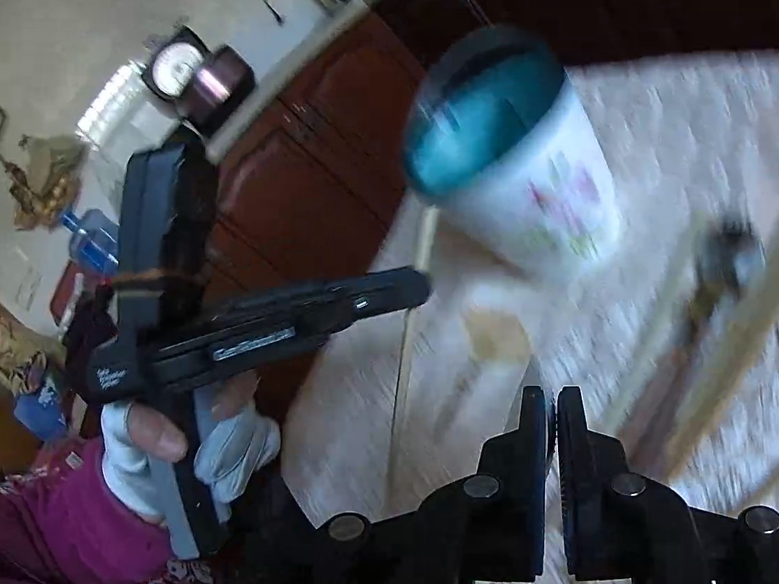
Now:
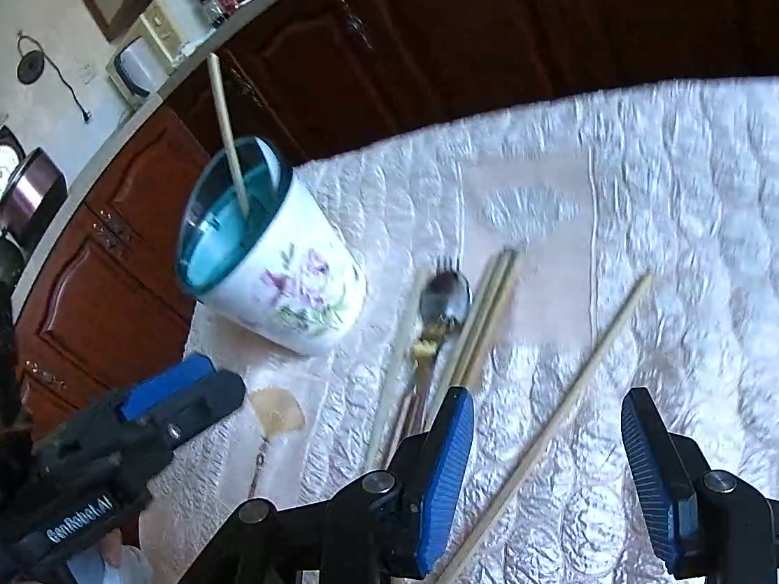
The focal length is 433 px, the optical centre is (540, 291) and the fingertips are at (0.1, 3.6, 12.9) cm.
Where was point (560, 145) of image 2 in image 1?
out of view
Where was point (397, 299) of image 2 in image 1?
[667, 239]
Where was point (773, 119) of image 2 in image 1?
out of view
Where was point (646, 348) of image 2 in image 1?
out of view
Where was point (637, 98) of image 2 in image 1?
out of view
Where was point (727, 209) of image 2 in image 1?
out of view
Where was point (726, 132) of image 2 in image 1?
out of view
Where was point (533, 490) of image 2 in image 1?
out of view
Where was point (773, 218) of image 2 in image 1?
out of view
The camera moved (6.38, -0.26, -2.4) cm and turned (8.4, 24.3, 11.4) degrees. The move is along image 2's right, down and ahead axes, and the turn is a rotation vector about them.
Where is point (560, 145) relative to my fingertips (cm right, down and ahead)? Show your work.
Match in image 1: out of view, so can't triangulate
Depth ≈ 28.1 cm
Right of the camera ≈ 1.4 cm
Down from the camera ≈ -9.9 cm
From the fingertips = (right, down, depth) - fingertips = (1.4, -9.9, 28.1) - (0.1, 3.6, 12.9) = (1.3, -13.5, 15.2) cm
If I closed now, would that point be between the fingertips? no
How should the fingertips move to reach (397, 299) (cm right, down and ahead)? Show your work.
Match in image 1: (667, 239)
Lens distortion: too large to triangulate
Depth ≈ 30.6 cm
Right of the camera ≈ -10.5 cm
Down from the camera ≈ 0.5 cm
From the fingertips = (right, down, depth) - fingertips = (-10.5, 0.5, 30.6) - (0.1, 3.6, 12.9) = (-10.6, -3.1, 17.7) cm
If I closed now, would that point be between the fingertips? no
